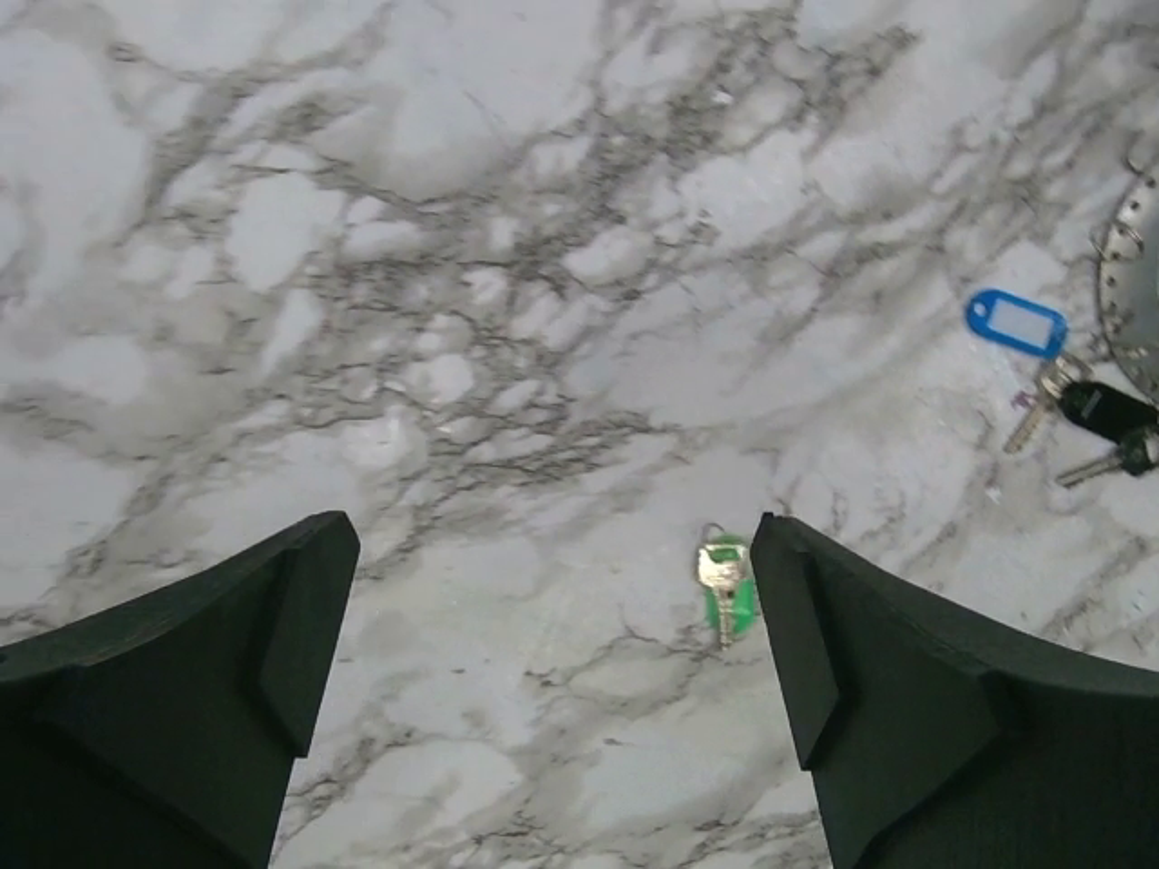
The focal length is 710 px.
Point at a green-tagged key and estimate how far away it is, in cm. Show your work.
Position in the image: (721, 560)
Edges: (717, 535), (736, 637)
Span in the image = √((736 - 717)² + (637 - 535)²) = 104 px
Real span ≈ 5.1 cm
Distance = focal length × real span / span in the image = 710 × 5.1 / 104 = 34.8 cm
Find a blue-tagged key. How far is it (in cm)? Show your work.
Position in the image: (1027, 326)
Edges: (967, 304), (1064, 340)
Span in the image = √((1064 - 967)² + (340 - 304)²) = 103 px
Real span ≈ 4.9 cm
Distance = focal length × real span / span in the image = 710 × 4.9 / 103 = 33.8 cm
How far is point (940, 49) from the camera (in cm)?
30.9
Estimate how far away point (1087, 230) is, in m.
0.321
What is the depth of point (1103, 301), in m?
0.326
